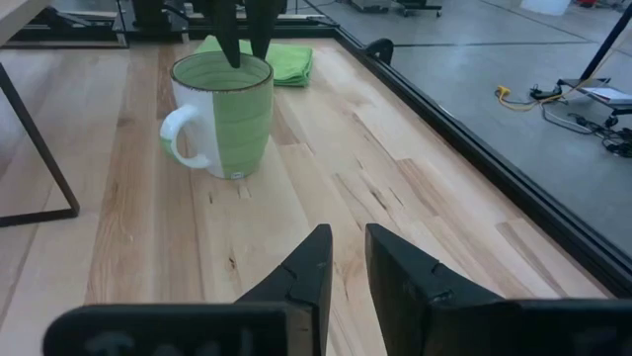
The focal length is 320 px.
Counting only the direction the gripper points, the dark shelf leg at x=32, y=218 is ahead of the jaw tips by 6 inches.
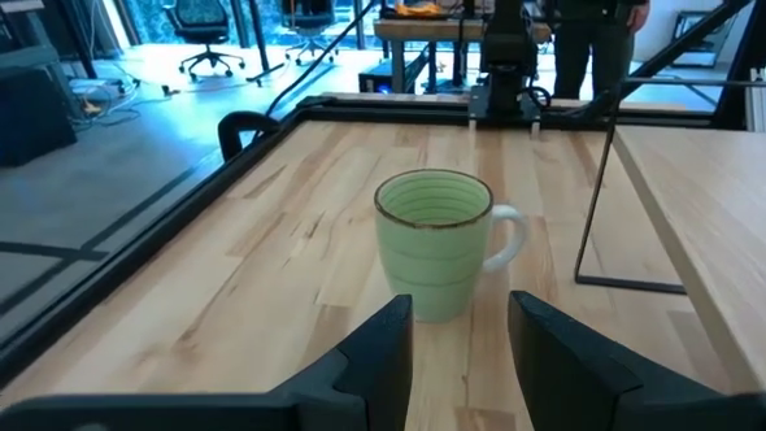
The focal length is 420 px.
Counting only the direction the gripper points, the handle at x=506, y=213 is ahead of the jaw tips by 9 inches.
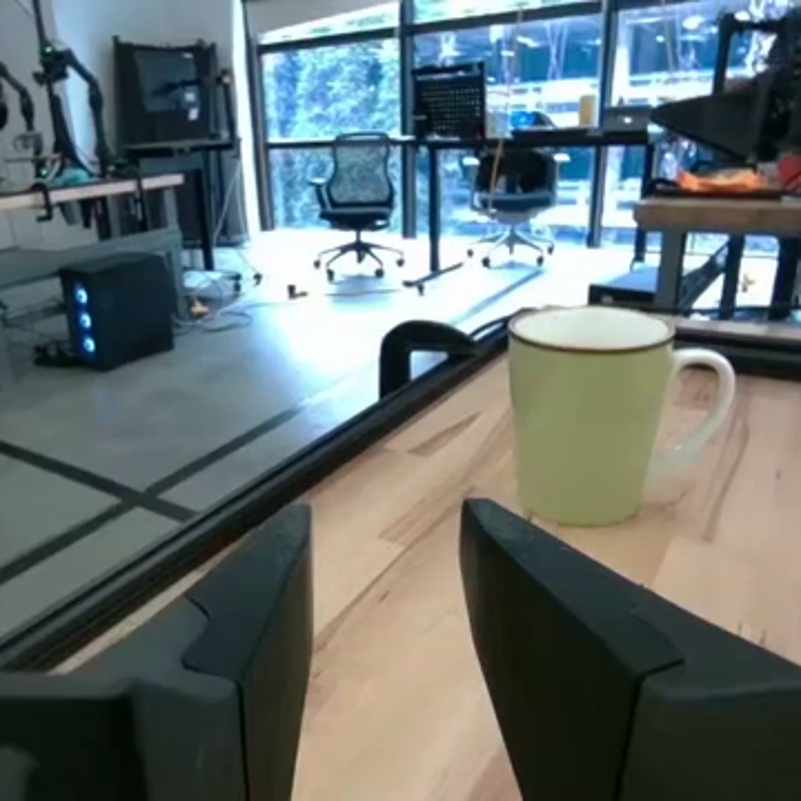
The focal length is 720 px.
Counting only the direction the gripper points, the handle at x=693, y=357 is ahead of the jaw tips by 14 inches.
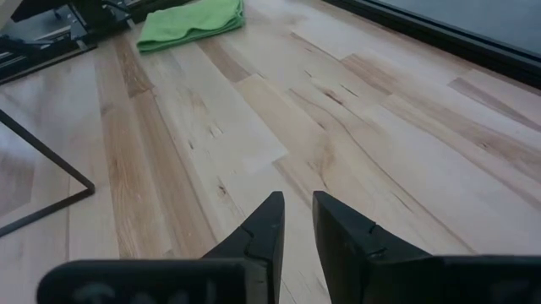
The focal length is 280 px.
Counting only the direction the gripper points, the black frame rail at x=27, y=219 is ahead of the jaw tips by 6 inches.
